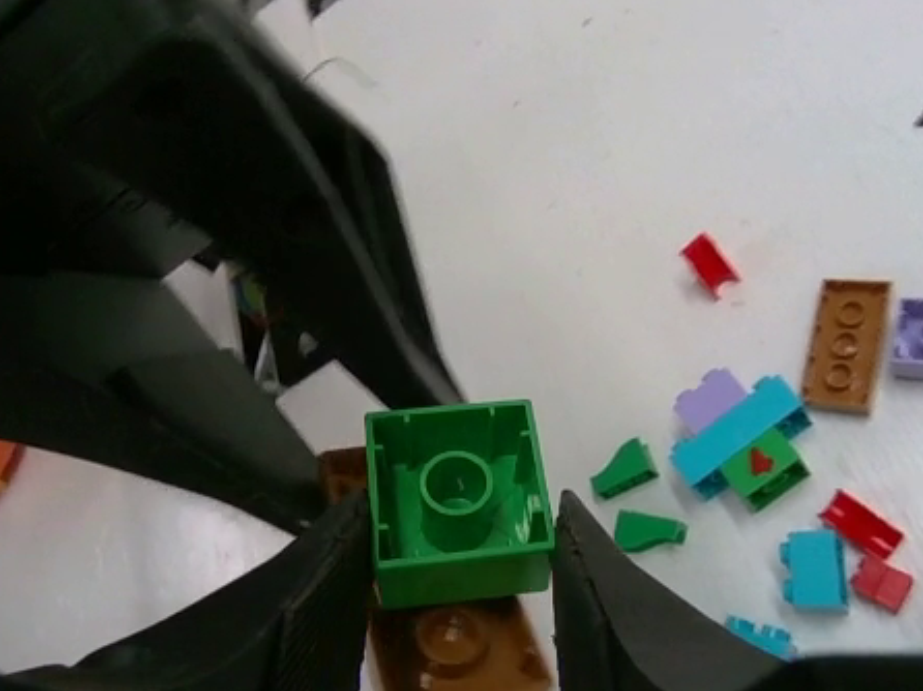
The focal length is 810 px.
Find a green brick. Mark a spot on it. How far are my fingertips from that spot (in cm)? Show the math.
Where the fingertips would meet: pixel (465, 508), depth ~ 14.9 cm
Green brick: pixel (460, 497), depth ~ 15.1 cm
Forward = object depth - fingertip depth = 15.1 - 14.9 = 0.2 cm
Right of the fingertips ~ -0.1 cm
Down from the fingertips ~ -0.2 cm
Distance = sqrt(forward**2 + right**2 + down**2) = sqrt(0.2**2 + (-0.1)**2 + (-0.2)**2) = 0.3 cm
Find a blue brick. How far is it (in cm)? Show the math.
Pixel: (814, 551)
Edges: (814, 530), (814, 609)
Span in the image = 609 - 530 = 79 px
Actual span ~ 3.3 cm
Depth = focal length * actual span / span in the image = 810 * 3.3 / 79 = 33.8 cm
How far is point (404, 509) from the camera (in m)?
0.149
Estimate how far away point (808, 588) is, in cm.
34.0
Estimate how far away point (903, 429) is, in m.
0.370
